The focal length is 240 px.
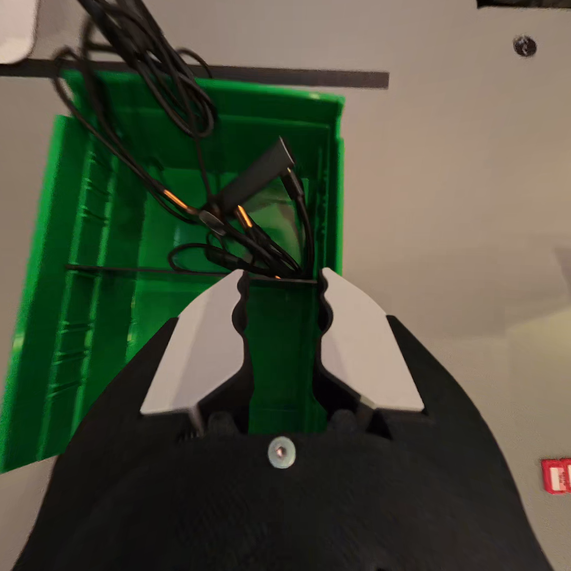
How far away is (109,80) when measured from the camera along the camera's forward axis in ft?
0.590

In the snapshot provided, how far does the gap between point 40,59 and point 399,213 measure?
18.32 inches

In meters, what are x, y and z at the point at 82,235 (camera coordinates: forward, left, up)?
(0.193, 0.164, 0.040)

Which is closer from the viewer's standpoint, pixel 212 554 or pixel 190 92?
pixel 212 554

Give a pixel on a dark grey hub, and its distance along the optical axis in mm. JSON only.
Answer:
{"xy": [259, 173], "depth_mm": 190}

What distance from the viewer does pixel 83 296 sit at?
7.86 inches

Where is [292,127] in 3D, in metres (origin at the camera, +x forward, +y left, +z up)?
(0.211, -0.006, 0.139)

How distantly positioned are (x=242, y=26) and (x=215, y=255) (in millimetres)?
299

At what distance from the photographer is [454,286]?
28.0cm

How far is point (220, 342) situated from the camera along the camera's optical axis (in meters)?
0.082

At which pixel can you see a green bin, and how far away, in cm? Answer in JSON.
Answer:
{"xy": [92, 247], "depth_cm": 20.6}

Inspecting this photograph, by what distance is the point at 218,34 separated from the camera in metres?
0.299

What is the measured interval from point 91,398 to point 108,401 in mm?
205

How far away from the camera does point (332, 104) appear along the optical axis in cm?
18.8

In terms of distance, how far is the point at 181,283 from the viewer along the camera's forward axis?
0.860 feet

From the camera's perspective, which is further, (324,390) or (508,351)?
(508,351)

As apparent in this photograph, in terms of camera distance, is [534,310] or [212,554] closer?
[212,554]

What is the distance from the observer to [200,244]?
0.261m

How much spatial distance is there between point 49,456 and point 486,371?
41.5 centimetres
